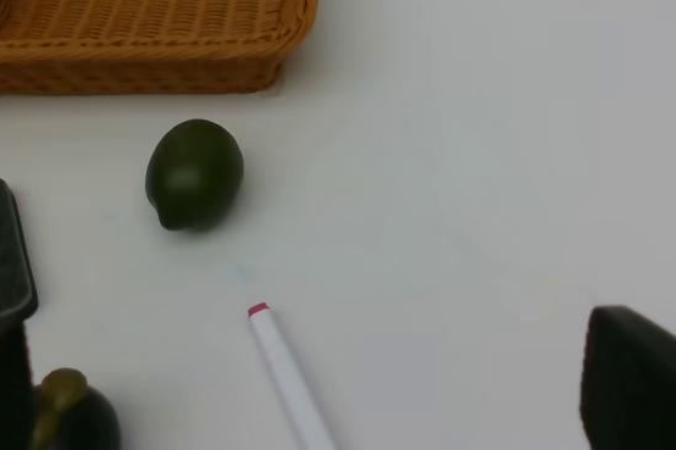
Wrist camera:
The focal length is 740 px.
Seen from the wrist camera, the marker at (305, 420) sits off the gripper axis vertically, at 18.9 centimetres down.
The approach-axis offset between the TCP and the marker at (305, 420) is 19.2 centimetres.
